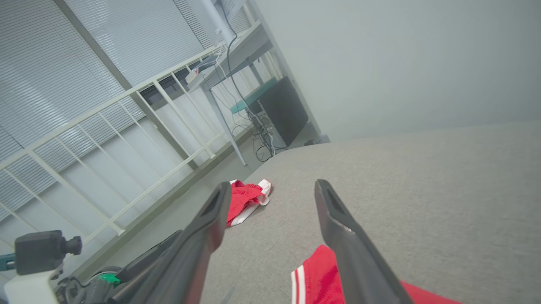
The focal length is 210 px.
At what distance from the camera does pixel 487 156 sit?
25.5 centimetres

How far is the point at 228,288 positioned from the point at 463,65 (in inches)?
28.10

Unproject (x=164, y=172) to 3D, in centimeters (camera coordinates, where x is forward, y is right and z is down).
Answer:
(208.8, -106.2, 3.2)

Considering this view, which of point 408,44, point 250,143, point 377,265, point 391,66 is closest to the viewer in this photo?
point 377,265

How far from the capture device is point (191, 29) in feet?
6.76

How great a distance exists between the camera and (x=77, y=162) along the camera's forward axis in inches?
68.41

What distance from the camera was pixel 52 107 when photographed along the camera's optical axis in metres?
1.60

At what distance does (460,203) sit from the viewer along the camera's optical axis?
0.730 feet

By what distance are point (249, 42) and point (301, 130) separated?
3.994ft

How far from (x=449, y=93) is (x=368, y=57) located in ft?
0.80

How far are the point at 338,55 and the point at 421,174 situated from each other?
1.803 feet

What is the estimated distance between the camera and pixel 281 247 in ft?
1.04

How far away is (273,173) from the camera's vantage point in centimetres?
56.5

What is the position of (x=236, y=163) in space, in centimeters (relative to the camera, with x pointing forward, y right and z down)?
(212.1, -34.3, -6.6)

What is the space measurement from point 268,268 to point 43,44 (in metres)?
2.42

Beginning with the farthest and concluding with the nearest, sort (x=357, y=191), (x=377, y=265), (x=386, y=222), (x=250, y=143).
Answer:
1. (x=250, y=143)
2. (x=357, y=191)
3. (x=386, y=222)
4. (x=377, y=265)

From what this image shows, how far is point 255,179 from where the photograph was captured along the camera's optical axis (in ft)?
2.01

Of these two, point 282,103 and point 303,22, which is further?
point 282,103

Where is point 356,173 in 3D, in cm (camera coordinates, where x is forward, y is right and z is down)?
(36.4, 14.9, 0.7)

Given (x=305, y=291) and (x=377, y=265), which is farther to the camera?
(x=305, y=291)

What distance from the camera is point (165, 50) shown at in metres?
2.06

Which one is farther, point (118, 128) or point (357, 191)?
point (118, 128)

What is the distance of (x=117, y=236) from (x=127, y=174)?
0.57m
